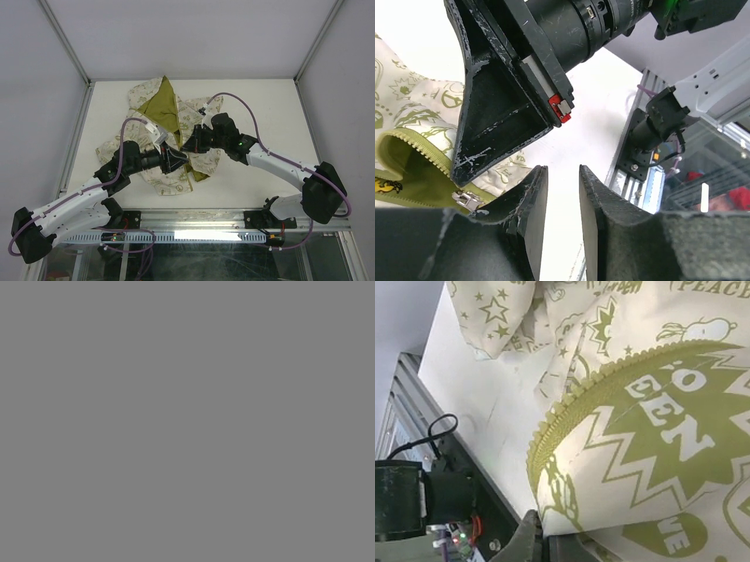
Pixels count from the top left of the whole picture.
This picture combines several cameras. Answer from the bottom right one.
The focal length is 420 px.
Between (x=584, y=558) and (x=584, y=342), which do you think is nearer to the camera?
(x=584, y=558)

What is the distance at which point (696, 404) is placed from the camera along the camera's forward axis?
0.111m

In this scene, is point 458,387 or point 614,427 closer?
point 614,427

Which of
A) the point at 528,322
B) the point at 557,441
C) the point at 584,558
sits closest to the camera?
the point at 584,558

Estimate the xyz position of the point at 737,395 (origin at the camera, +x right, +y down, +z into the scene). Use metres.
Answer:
(0.045, -0.006, 0.111)

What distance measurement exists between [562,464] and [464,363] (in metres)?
0.454

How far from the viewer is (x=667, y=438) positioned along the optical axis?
0.108 m

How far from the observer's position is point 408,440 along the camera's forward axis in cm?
65.8

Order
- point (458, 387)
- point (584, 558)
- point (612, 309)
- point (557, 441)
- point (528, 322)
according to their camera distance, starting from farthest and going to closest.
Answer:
1. point (458, 387)
2. point (528, 322)
3. point (612, 309)
4. point (557, 441)
5. point (584, 558)

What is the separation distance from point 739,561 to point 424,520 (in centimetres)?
37.4

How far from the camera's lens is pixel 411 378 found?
66.9 cm

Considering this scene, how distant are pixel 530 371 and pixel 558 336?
0.069 meters

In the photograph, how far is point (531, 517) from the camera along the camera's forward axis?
0.432ft

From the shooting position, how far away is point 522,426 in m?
0.446

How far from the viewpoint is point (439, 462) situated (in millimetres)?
560

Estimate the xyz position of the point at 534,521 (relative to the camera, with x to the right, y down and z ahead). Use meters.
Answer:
(-0.009, 0.031, 0.127)

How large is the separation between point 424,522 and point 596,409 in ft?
1.208

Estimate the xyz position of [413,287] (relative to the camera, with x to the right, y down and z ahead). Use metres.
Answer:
(-0.228, -0.202, 0.656)

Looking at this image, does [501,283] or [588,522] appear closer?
[588,522]

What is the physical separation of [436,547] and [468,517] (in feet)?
0.359

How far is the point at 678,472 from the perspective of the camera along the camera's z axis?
0.354ft

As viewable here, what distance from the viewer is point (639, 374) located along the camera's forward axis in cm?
12.1

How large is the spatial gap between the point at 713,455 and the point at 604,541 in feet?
0.135
